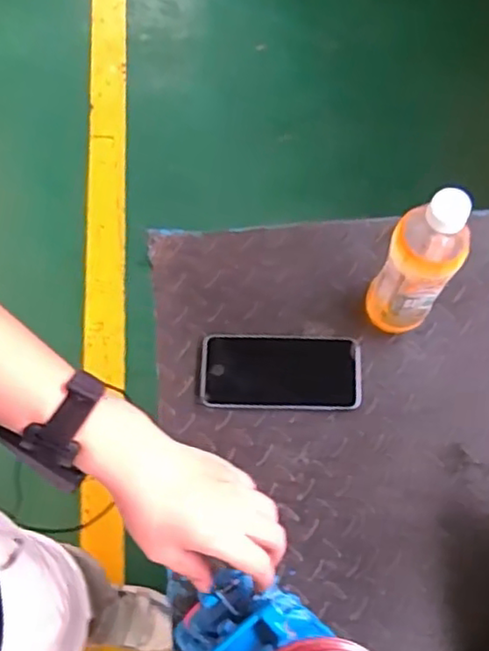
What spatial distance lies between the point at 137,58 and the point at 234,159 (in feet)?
1.35

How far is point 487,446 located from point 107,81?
1514mm

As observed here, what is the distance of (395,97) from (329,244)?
51.99 inches

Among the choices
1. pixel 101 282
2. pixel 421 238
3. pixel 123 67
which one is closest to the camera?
pixel 421 238

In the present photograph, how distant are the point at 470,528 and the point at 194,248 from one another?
1.375 feet

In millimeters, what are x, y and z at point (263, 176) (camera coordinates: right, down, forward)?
(57, -392, 1796)

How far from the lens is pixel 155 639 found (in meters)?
1.20

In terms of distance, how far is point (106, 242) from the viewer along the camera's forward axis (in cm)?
160.4

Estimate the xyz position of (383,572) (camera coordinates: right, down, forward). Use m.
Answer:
(0.140, 0.248, 0.621)

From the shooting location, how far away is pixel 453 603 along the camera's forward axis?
1.986 feet

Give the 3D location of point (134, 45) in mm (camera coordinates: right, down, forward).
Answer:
(-291, -751, 1881)

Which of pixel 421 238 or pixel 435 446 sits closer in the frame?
pixel 421 238

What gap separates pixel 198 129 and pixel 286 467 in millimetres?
1369

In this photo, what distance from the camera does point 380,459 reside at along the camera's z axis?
65.7 centimetres

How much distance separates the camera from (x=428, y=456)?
0.66 metres

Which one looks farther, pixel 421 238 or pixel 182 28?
pixel 182 28

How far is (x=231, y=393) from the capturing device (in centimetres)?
68.0

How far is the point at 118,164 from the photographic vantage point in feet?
5.65

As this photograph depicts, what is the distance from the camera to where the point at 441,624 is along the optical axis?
599 mm

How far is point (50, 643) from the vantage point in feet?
1.79

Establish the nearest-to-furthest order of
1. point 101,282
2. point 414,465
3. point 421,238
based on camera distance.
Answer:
point 421,238 → point 414,465 → point 101,282

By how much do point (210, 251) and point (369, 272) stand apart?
178 millimetres
